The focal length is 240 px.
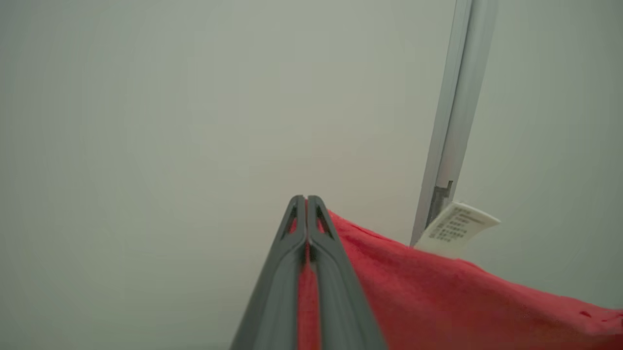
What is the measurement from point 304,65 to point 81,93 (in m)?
0.298

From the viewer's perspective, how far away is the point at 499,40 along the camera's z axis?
1.081 ft

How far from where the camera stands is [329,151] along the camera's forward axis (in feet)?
1.218

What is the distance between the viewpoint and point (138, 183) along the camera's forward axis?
0.340m

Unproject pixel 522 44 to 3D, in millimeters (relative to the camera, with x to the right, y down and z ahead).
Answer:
(335, -226, 359)

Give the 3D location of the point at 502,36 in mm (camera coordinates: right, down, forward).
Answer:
(275, -218, 330)

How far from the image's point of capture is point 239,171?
0.357m

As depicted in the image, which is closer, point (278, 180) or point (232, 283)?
point (278, 180)

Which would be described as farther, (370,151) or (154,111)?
(370,151)

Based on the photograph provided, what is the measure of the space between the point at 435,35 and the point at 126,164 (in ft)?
1.554

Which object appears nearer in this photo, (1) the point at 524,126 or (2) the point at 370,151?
(2) the point at 370,151

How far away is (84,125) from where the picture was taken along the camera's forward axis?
30.8 centimetres

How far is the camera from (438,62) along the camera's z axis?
13.54 inches

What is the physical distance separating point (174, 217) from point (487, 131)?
1.773ft

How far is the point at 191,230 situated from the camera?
0.374 meters

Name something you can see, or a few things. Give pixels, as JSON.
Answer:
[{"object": "red garment", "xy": [437, 296]}]

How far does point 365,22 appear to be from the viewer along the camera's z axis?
12.64 inches

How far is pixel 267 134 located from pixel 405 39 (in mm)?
240
